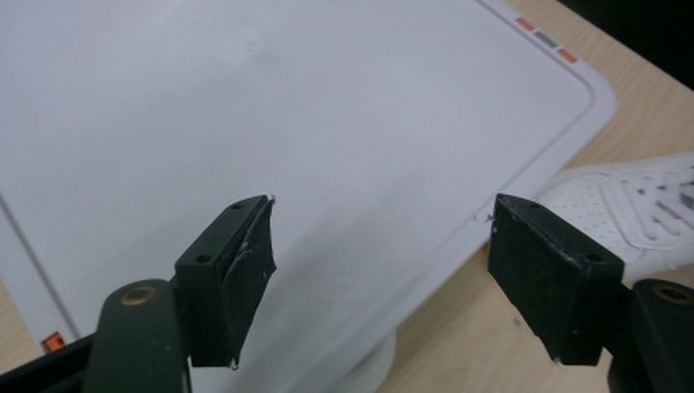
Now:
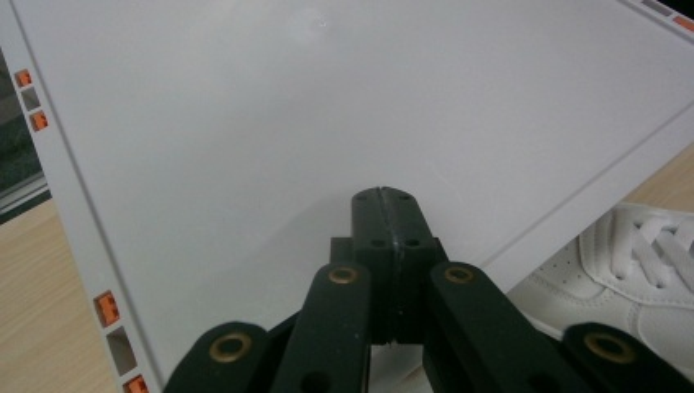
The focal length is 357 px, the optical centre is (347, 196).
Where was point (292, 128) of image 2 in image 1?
[231, 155]
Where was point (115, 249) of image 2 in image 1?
[58, 288]
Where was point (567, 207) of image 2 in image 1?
[475, 220]
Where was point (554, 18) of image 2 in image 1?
[466, 44]
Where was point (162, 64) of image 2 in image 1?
[90, 89]
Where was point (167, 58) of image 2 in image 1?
[95, 81]
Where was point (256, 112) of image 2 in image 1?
[194, 139]
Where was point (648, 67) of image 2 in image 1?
[539, 92]
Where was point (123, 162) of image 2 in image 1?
[57, 197]
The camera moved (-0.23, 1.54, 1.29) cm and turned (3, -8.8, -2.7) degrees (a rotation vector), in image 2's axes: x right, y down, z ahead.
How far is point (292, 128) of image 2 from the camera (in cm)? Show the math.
Same point in image 1: (231, 155)
Lens distortion: small
Corrected for the turn = (231, 155) rotated by (-3, 8.8, 2.7) degrees = (291, 171)
Shift in y = 171 − 128 = 43 px
Pixels from centre = 171 − 196 = -25 px
Depth = (focal length × move down − pixels from centre × move ahead) / shift = (357 × 1.54 − (-25) × 1.29) / 43 = (549.78 − (-32.25)) / 43 = 582.03 / 43 = 13.5 cm
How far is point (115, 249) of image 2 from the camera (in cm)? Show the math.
Same point in image 1: (58, 288)
Lens distortion: small
Corrected for the turn = (58, 288) rotated by (-3, 8.8, 2.7) degrees = (132, 286)
Shift in y = 286 − 249 = 37 px
Pixels from centre = 286 − 196 = 90 px
Depth = (focal length × move down − pixels from centre × move ahead) / shift = (357 × 1.54 − 90 × 1.29) / 37 = (549.78 − 116.1) / 37 = 433.68 / 37 = 11.7 cm
